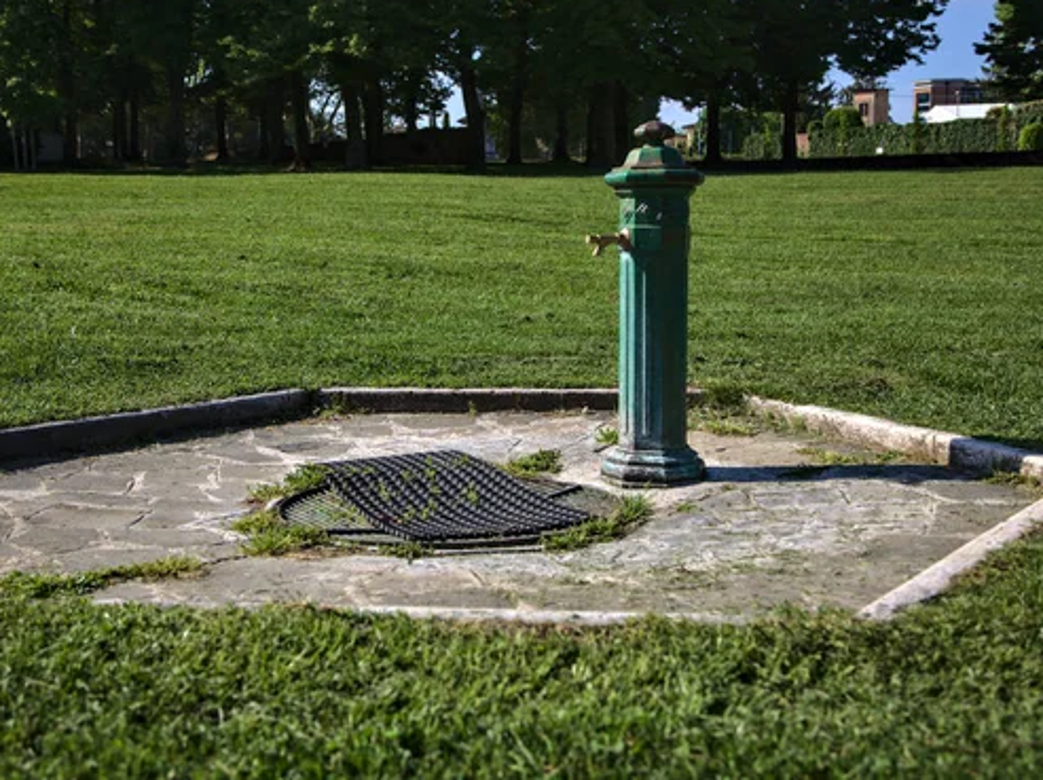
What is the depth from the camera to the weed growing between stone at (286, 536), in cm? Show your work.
Edge pixels: (238, 533), (322, 533)
Actual span parallel to the image plane ≈ 32.4 cm
Span in the image = 322 - 238 = 84 px
Focal length ≈ 1270 px
Depth = focal length * actual span / span in the image = 1270 * 32.4 / 84 = 489.9 cm
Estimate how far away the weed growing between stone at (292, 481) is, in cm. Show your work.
Edge pixels: (249, 498), (327, 469)
Actual span parallel to the image plane ≈ 37.5 cm
Span in the image = sqrt((327 - 249)^2 + (498 - 469)^2) = 83 px
Depth = focal length * actual span / span in the image = 1270 * 37.5 / 83 = 573.8 cm
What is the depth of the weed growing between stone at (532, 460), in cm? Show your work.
Edge pixels: (504, 465), (560, 462)
Actual span parallel to the image plane ≈ 26.9 cm
Span in the image = sqrt((560 - 504)^2 + (465 - 462)^2) = 56 px
Depth = focal length * actual span / span in the image = 1270 * 26.9 / 56 = 610.1 cm
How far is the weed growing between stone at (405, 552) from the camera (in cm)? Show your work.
Edge pixels: (377, 548), (433, 554)
Actual span parallel to the image plane ≈ 21.0 cm
Span in the image = sqrt((433 - 377)^2 + (554 - 548)^2) = 56 px
Depth = focal length * actual span / span in the image = 1270 * 21.0 / 56 = 476.2 cm
